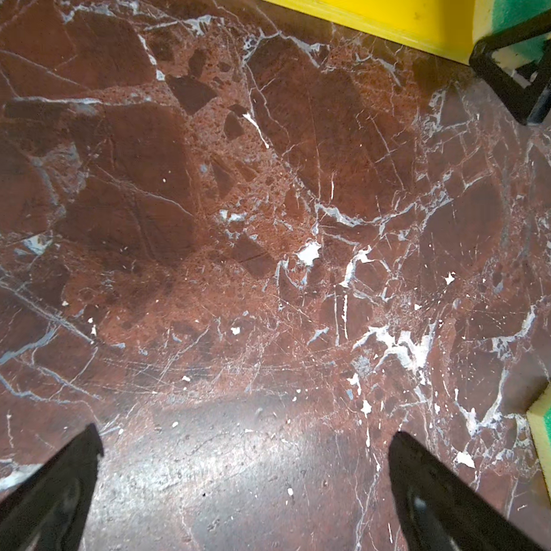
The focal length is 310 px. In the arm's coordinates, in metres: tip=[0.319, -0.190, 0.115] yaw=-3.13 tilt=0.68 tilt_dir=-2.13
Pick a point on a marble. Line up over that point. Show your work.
Marble: pixel (215, 228)
Where the gripper would land: (174, 377)
Offset right in the picture ≈ 0.024 m
Offset up in the picture ≈ 0.088 m
Picture right, in the arm's axes = (cos(yaw), sin(yaw)) = (cos(-3.13), sin(-3.13)) = (-1.000, -0.012)
Picture up, in the arm's axes = (-sin(yaw), cos(yaw)) = (0.012, -1.000)
Move = offset right × picture right + offset up × picture up = 0.024 × (-1.000, -0.012) + 0.088 × (0.012, -1.000) = (-0.023, -0.088) m
Goal = tip + move = (0.319, -0.190) + (-0.023, -0.088) = (0.296, -0.278) m
Length of the move = √((-0.023)² + (-0.088)²) = 0.091 m
Already lined up (within 0.02 m)? 0.091 ≥ 0.02, so no
